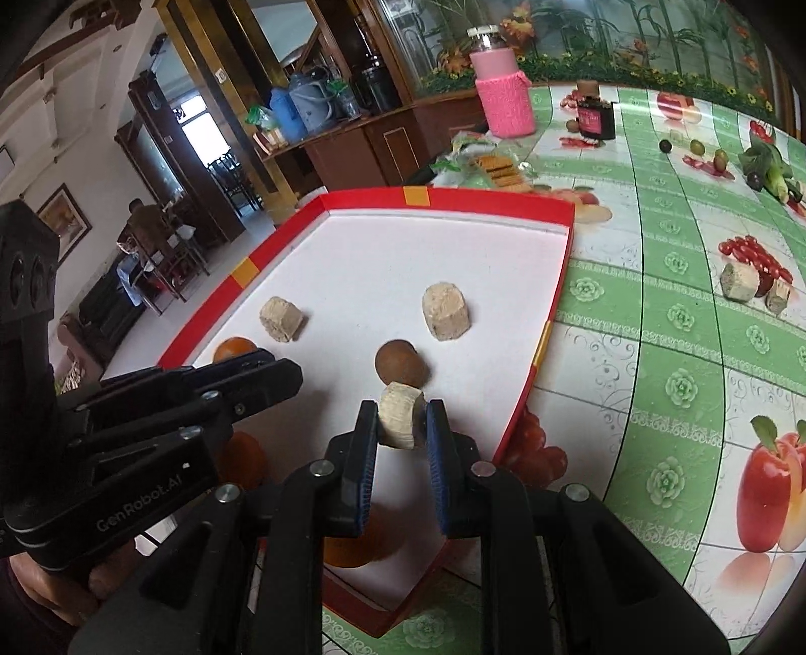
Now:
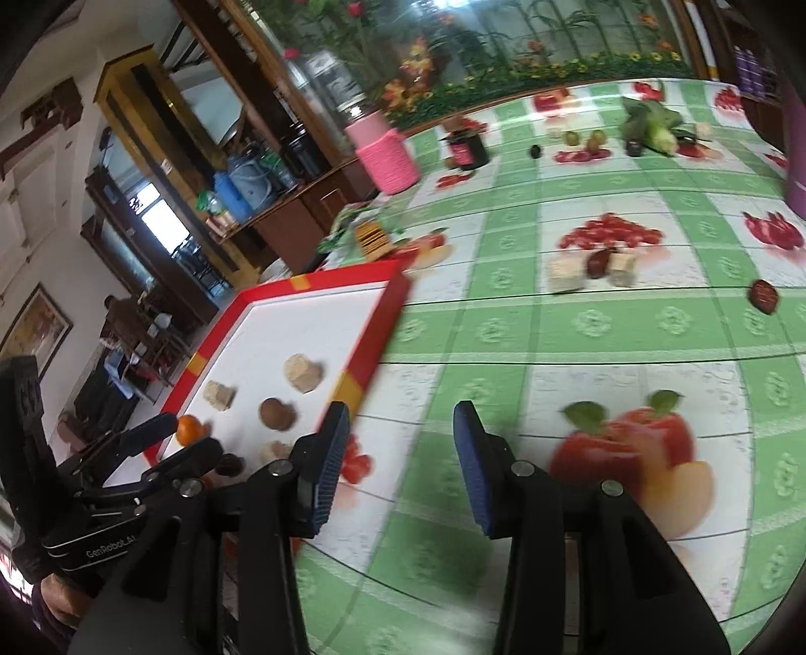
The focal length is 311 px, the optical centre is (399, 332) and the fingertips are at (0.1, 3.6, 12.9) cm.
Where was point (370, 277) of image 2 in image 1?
[524, 212]
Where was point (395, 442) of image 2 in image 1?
[597, 433]
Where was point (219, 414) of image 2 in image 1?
[282, 347]
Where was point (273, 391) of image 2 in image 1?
[386, 330]
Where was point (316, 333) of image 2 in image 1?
[445, 262]
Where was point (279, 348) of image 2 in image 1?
[383, 272]
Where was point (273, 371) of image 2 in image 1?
[374, 301]
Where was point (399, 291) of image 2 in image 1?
[570, 240]
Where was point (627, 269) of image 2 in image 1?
[785, 299]
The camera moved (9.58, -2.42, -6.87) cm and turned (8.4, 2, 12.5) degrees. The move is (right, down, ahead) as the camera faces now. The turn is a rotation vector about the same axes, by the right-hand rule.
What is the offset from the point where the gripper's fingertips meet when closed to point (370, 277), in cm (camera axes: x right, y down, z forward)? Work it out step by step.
Same point in image 1: (524, 212)
Lens distortion: too large to triangulate
Depth ≈ 28.9 cm
Right of the camera = (x − centre x) × depth ÷ focal length = (370 − 399) × 28.9 ÷ 311 = -2.7 cm
Down from the camera = (y − centre y) × depth ÷ focal length = (277 − 332) × 28.9 ÷ 311 = -5.1 cm
Offset = (right, down, depth) − fingertips = (-2.7, -5.1, 28.9) − (0.1, 3.6, 12.9) = (-2.8, -8.7, 16.0) cm
Is that point where the fingertips would close? no
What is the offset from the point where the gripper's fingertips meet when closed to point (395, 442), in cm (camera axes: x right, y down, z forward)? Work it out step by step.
Same point in image 1: (597, 433)
Lens distortion: too large to triangulate
Depth ≈ 17.8 cm
Right of the camera ≈ -0.3 cm
Down from the camera ≈ 6.6 cm
Offset = (right, down, depth) − fingertips = (-0.3, 6.6, 17.8) − (0.1, 3.6, 12.9) = (-0.4, 3.0, 4.9) cm
Is that point where the fingertips would close? no
